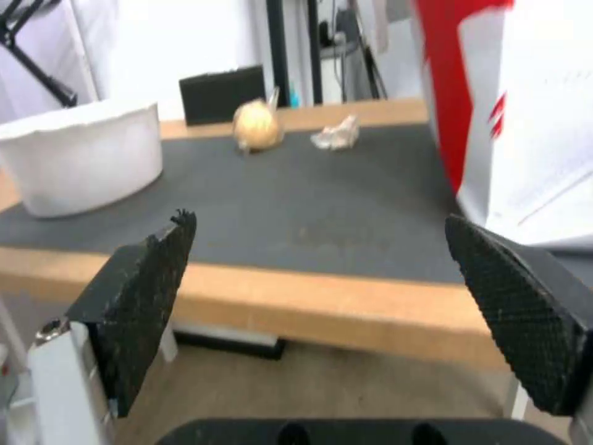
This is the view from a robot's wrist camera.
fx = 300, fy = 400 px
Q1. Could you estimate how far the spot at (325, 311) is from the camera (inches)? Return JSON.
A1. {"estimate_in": 9.1}

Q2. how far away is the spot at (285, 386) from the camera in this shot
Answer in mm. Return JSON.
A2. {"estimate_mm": 1156}

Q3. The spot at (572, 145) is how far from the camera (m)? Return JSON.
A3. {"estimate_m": 0.216}

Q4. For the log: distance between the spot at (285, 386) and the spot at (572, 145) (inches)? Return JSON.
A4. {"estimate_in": 43.5}

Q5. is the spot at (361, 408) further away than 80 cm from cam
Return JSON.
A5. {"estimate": true}

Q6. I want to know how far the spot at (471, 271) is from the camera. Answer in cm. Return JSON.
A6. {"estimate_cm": 10.6}

